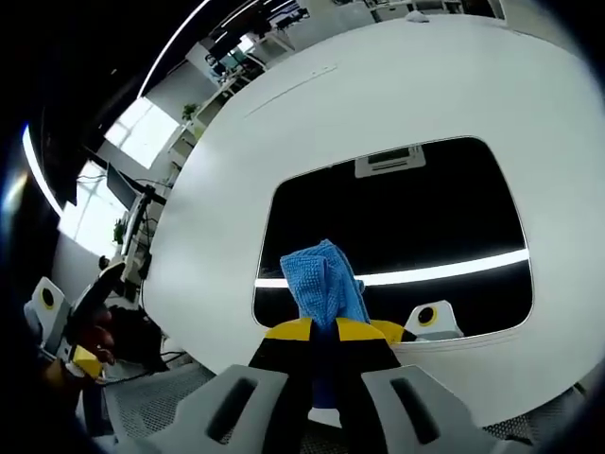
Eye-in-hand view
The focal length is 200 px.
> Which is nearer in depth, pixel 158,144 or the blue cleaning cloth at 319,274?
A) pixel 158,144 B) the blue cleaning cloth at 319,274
B
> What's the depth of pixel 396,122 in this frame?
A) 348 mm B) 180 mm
B
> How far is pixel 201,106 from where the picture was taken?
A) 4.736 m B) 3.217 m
B
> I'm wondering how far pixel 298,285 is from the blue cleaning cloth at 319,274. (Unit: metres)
0.014 m
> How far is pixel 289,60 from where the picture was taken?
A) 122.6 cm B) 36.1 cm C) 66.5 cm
C
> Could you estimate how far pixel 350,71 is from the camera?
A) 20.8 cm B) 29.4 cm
B
